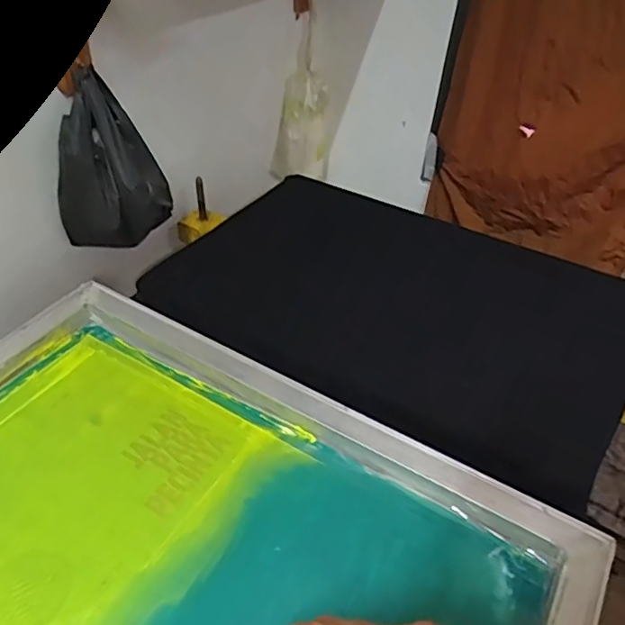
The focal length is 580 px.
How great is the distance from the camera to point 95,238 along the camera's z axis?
32.41 inches

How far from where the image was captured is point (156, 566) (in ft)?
1.682

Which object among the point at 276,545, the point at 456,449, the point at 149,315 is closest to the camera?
the point at 276,545

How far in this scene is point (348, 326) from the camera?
67.1 cm

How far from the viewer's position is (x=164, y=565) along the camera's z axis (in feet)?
1.687

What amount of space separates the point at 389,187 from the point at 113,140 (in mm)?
698

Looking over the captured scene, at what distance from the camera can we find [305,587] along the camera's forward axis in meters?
0.502

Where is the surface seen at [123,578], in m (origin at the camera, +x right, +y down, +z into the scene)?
(-0.165, 0.232, 0.504)

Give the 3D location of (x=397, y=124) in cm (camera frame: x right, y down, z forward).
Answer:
(17.6, -38.9, 119.6)

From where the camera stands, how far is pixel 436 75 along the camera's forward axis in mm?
1096

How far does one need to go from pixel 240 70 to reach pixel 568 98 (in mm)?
603

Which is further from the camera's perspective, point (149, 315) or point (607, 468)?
point (607, 468)

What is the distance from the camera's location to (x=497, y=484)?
560 mm

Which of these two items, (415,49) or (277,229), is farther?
(415,49)

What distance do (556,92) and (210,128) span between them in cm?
65.1

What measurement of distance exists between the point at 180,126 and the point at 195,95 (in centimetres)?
6.9

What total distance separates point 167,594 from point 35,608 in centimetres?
10.8

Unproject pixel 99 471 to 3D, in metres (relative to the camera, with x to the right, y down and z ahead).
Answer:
(-0.214, 0.160, 0.580)

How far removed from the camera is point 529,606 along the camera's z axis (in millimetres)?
495

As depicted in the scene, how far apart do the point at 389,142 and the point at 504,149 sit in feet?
0.902

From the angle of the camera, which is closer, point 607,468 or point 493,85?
point 493,85

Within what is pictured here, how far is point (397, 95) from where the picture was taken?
3.781 ft

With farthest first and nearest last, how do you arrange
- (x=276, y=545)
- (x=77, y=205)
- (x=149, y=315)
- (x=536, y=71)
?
(x=536, y=71)
(x=77, y=205)
(x=149, y=315)
(x=276, y=545)
